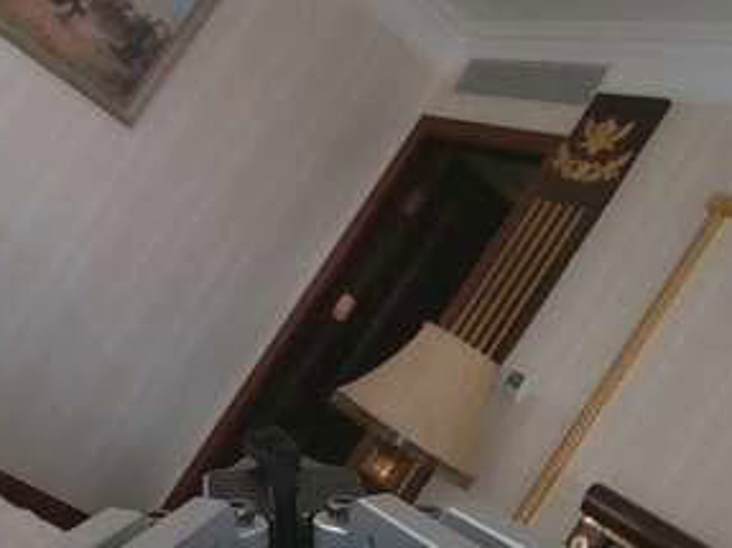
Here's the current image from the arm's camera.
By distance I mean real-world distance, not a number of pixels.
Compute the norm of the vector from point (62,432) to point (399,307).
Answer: The segment joining point (62,432) and point (399,307) has a length of 52.3 in.
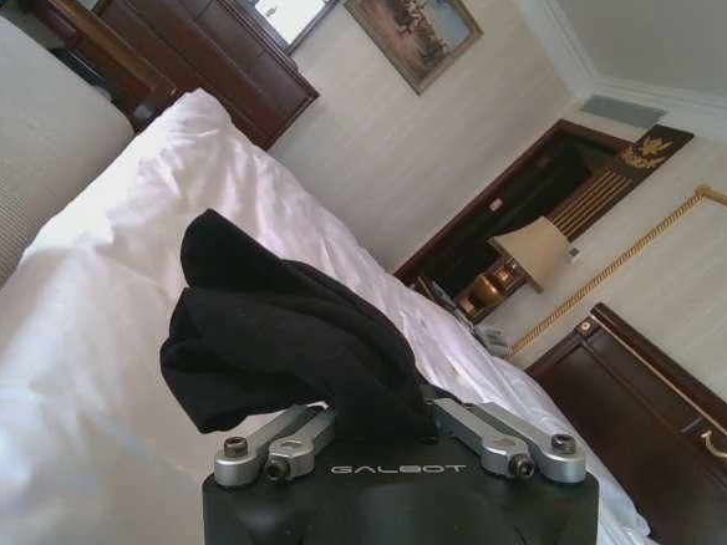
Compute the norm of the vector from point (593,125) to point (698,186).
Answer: The segment joining point (593,125) and point (698,186) has a length of 42.8 in.
